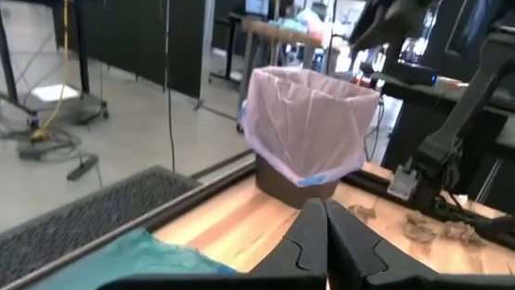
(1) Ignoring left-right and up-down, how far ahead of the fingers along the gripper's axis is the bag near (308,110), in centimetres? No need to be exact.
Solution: About 41cm.
